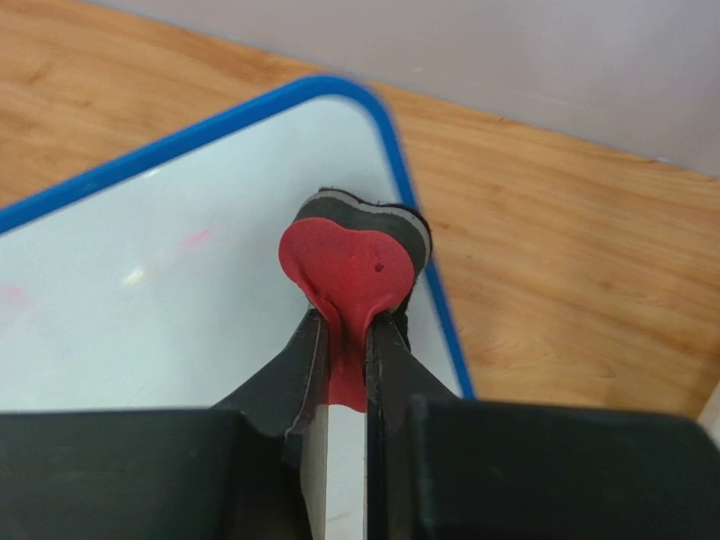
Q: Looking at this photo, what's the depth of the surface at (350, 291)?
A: 12.4 cm.
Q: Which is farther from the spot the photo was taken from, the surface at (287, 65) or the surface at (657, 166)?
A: The surface at (287, 65).
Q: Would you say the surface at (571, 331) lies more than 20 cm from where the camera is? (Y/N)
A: Y.
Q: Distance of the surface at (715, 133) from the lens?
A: 29.0 cm.
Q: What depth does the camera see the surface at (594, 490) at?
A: 3.1 cm.
